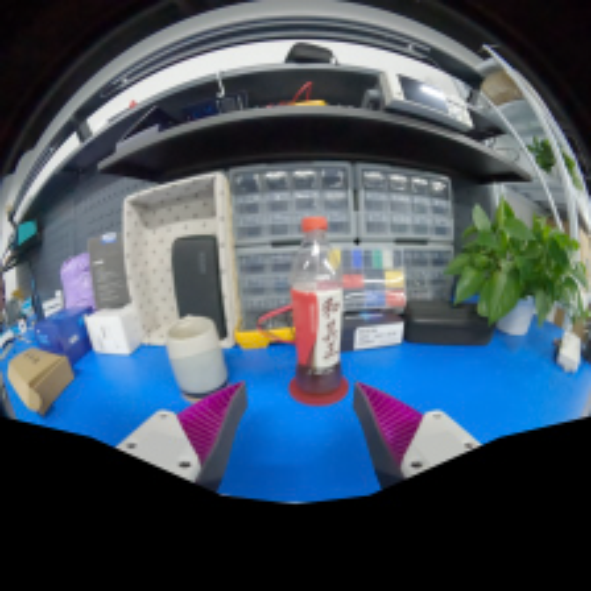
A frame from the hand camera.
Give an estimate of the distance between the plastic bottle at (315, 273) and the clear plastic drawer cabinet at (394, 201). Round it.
36cm.

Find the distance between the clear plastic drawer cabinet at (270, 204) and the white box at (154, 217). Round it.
29cm.

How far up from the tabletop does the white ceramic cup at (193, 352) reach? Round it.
10cm.

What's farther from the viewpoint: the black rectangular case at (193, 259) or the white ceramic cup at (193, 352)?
The black rectangular case.

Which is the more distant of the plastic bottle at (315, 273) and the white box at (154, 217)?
The white box.

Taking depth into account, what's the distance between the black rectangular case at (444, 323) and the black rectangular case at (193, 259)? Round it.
50cm.

